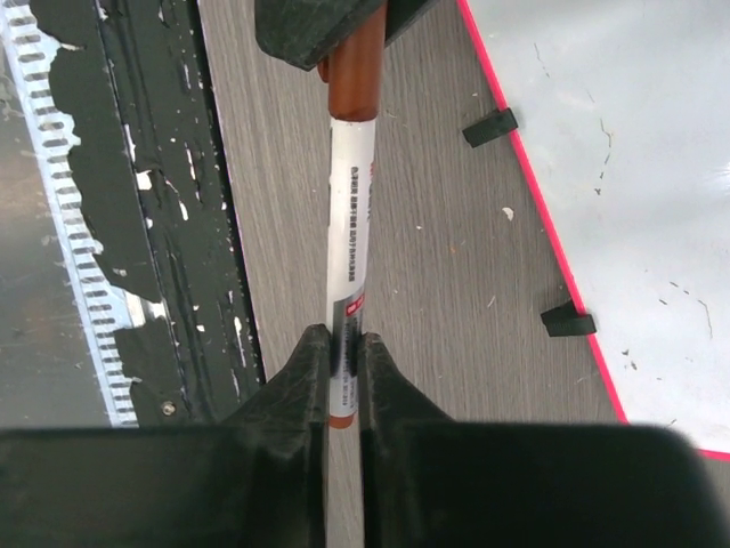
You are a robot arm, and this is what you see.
The point at (626,222) lies at roughly 28.2 cm from the camera.
Of the pair the point at (25,340) and the point at (641,133), the one farther out is the point at (25,340).
A string stretched from the point at (511,348) to the point at (284,337) would measure 17.2 cm.
Relative to the camera, the point at (624,391) sits at a depth of 33.4 cm.
